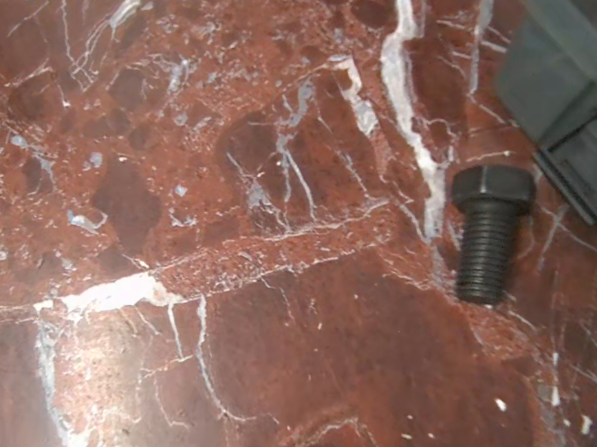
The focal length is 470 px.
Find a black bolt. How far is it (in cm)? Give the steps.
Location: (493, 191)
Edges: (492, 165), (492, 304)
Span in the image = 304 − 165 = 139 px
True span ≈ 4.1 cm
Distance from the camera = focal length × true span / span in the image = 470 × 4.1 / 139 = 13.9 cm
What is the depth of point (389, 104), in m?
0.184
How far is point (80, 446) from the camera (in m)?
0.157
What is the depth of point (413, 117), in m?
0.182
